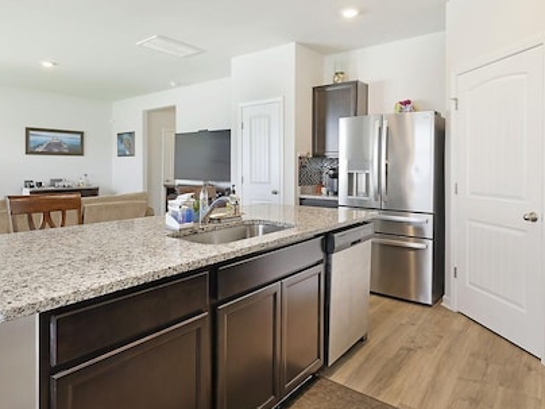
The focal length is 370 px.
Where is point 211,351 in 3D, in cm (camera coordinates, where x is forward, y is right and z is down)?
(144, -24, 55)

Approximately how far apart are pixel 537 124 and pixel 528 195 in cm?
45

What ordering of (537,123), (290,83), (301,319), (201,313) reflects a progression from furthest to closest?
(290,83)
(537,123)
(301,319)
(201,313)

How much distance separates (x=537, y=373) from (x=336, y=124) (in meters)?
2.73

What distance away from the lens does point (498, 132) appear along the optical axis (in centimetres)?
272

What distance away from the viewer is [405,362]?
2.47 m

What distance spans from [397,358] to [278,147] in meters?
2.52

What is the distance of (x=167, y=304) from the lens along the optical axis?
4.00 feet

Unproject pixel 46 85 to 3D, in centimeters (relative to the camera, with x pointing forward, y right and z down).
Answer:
(594, -397, -209)

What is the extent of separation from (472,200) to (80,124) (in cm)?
703

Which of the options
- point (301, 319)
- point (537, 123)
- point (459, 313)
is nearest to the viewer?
point (301, 319)

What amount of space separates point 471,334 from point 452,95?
1867 millimetres

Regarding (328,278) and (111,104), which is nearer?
(328,278)

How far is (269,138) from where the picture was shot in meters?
4.36

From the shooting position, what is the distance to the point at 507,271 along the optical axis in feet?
9.01

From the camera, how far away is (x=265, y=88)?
435 centimetres

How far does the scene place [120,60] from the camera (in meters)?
4.56

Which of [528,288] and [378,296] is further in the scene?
[378,296]

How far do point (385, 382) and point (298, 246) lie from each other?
101 centimetres

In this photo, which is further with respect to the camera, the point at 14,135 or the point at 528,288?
the point at 14,135

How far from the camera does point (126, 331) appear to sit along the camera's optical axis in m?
1.10

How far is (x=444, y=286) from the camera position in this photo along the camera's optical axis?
356 centimetres

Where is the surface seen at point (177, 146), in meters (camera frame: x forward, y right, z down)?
(6.14, -1.67, -1.02)
